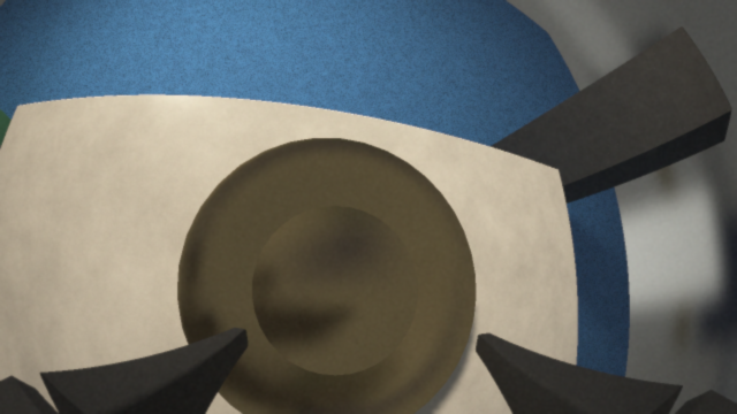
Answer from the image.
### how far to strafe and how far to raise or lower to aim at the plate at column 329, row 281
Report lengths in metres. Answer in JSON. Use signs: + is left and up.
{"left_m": 0.023, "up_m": 0.008}

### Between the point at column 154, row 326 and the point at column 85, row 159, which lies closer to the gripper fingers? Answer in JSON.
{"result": "point at column 154, row 326"}

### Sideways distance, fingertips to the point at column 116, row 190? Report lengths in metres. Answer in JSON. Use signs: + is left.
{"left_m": 0.183}

